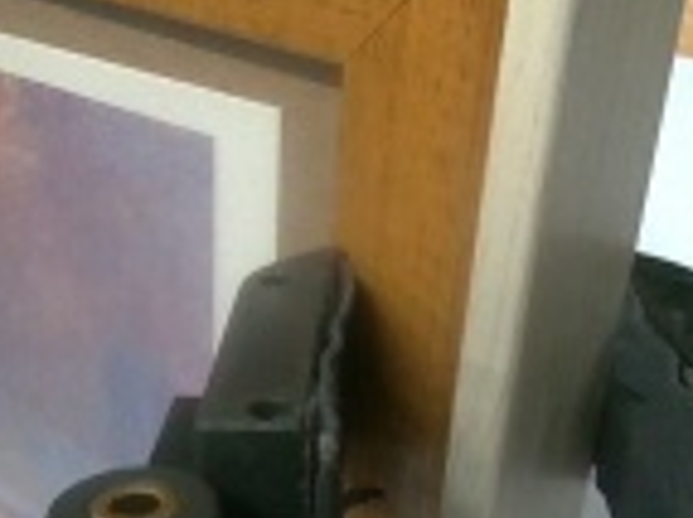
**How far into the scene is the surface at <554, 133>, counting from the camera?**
Approximately 7.4 cm.

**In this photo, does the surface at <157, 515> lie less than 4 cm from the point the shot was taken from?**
no

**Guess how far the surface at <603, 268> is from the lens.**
The surface at <603, 268> sits about 8.7 cm away.

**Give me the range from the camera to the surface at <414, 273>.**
Depth: 8.9 cm.

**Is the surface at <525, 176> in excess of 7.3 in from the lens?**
no

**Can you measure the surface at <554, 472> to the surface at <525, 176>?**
About 2.9 cm, straight-line.

